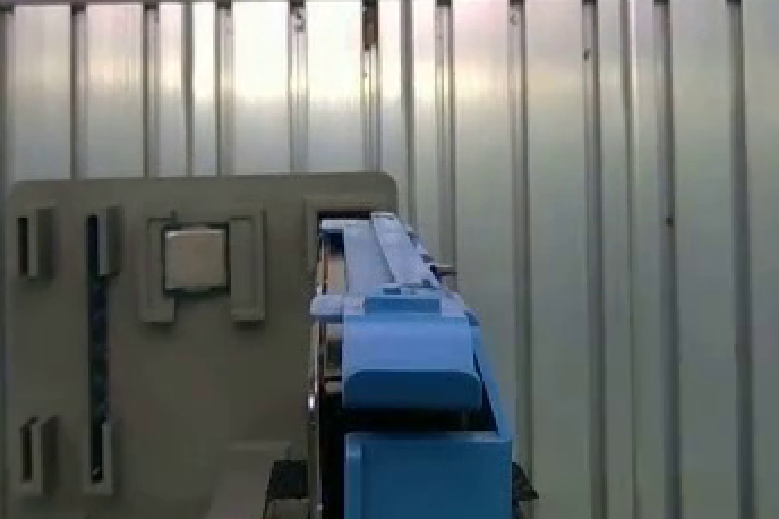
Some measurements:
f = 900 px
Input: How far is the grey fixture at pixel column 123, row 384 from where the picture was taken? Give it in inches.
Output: Its depth is about 18.8 inches.
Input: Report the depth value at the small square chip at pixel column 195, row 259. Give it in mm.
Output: 469 millimeters, roughly.
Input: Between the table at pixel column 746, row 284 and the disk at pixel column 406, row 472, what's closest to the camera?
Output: That would be the disk.
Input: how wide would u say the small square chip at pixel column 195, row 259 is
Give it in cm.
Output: Around 3.3 centimeters, I'd say.
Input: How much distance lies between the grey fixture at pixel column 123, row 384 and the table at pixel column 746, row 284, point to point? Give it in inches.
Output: Just about 13.4 inches.
